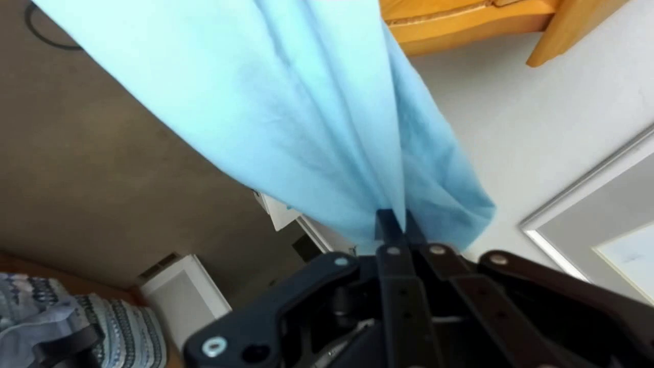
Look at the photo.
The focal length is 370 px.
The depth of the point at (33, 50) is 115.4 cm.
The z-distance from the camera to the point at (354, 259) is 12.3 cm.
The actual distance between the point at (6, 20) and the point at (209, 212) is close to 148.9 cm.
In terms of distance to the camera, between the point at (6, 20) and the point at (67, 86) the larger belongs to the point at (67, 86).
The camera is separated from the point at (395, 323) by 8.6 cm.
